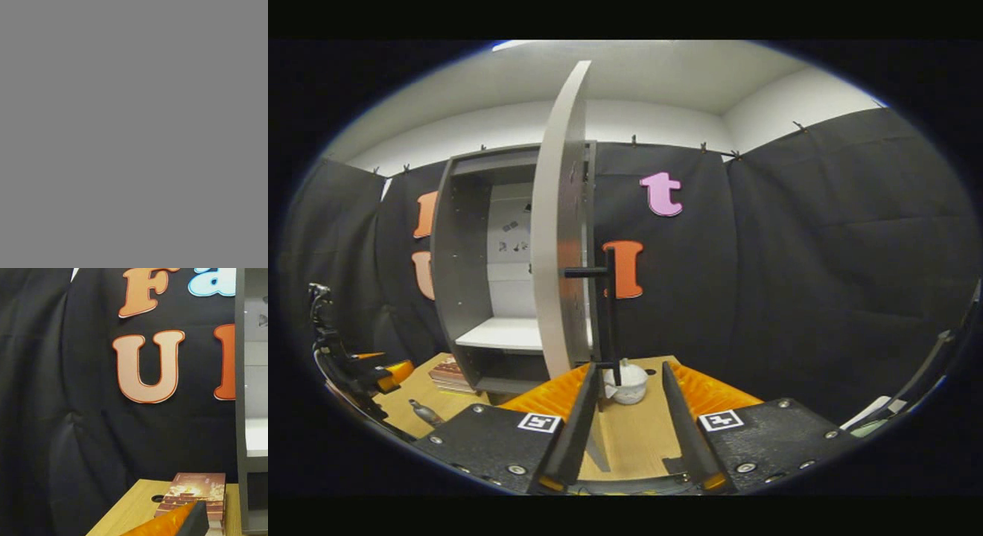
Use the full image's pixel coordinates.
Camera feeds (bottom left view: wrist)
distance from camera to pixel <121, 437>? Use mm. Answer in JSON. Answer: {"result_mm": 999}
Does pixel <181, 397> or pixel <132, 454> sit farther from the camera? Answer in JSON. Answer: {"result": "pixel <132, 454>"}
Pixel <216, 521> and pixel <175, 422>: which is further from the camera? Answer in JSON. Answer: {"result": "pixel <175, 422>"}
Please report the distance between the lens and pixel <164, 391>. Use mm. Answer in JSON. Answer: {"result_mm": 880}
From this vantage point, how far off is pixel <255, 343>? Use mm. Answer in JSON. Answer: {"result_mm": 529}
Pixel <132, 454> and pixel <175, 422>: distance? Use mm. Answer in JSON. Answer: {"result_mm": 277}
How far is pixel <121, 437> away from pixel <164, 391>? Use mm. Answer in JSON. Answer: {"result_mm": 311}
